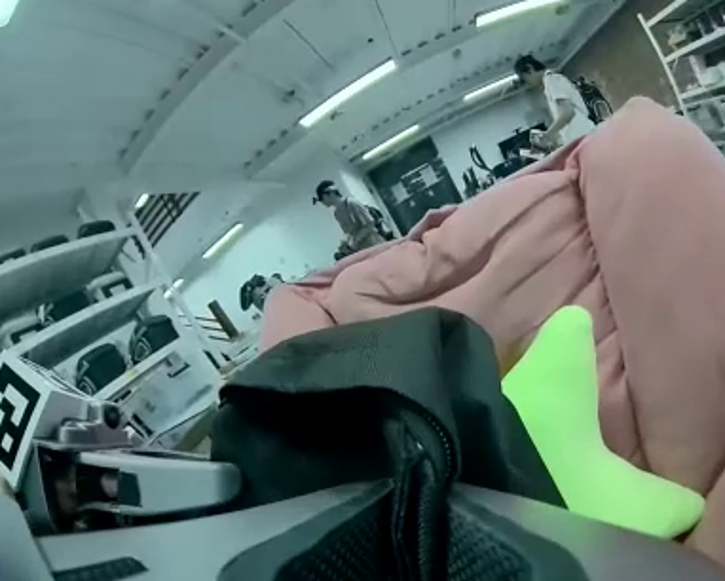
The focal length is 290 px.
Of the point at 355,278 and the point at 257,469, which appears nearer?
the point at 257,469

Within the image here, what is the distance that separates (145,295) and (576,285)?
2406mm

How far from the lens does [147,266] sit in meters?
1.99

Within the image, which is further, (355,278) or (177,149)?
(177,149)

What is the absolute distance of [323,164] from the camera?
4740mm

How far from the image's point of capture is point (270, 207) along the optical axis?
490.3 centimetres

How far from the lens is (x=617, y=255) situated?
21.1 centimetres

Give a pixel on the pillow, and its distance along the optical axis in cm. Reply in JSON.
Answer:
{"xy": [593, 426], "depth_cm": 17.4}

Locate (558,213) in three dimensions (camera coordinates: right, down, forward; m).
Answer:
(0.210, -0.092, 0.271)

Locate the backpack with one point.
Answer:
(418, 504)

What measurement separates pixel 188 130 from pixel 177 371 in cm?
242.3

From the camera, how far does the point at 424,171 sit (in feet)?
16.79

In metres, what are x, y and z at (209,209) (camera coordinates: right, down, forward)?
(-2.603, -1.422, 4.719)

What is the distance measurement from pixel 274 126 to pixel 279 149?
1.280 feet

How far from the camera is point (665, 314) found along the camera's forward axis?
157 millimetres

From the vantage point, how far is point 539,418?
0.19 m

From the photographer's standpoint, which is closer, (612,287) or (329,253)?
(612,287)

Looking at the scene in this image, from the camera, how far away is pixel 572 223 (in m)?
0.26

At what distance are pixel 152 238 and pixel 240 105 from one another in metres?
3.10
